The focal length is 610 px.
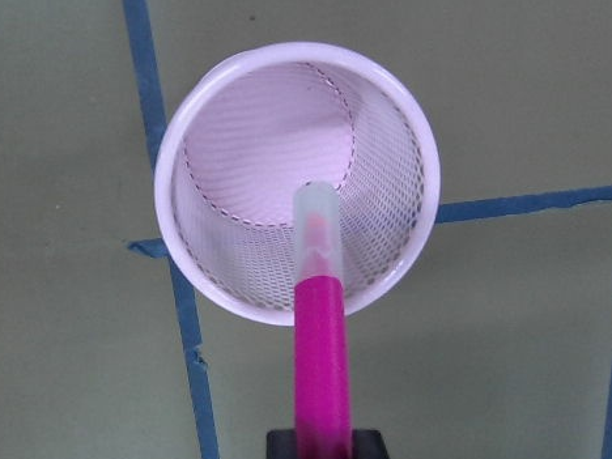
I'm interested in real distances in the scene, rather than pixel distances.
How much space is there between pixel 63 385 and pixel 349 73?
0.726 ft

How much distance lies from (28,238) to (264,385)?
0.465 ft

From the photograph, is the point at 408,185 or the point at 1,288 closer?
the point at 408,185

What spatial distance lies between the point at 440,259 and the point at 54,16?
0.700ft

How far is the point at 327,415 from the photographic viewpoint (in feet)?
0.50

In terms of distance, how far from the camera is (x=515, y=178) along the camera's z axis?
1.011ft

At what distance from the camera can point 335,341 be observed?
0.17 meters

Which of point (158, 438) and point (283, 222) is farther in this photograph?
point (158, 438)

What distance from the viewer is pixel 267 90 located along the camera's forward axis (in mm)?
270

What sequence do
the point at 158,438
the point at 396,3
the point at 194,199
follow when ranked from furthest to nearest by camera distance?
the point at 158,438
the point at 396,3
the point at 194,199

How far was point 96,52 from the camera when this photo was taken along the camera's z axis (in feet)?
0.85

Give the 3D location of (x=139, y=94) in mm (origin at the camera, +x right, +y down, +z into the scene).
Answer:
(-74, -60, 268)

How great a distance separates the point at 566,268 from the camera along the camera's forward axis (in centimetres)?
32.9

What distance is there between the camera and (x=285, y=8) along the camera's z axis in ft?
0.87

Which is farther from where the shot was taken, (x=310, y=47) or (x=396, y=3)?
(x=396, y=3)

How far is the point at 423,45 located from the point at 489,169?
7.0 centimetres

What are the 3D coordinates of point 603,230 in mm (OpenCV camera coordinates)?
(155, 1, 325)

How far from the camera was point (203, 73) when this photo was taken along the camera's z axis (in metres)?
0.27

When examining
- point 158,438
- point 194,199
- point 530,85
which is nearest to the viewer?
point 194,199

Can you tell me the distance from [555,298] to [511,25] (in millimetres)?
145

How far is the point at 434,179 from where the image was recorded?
199 mm

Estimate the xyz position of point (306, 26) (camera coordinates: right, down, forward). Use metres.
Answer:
(0.000, -0.089, 0.270)

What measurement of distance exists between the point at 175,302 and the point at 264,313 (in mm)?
113
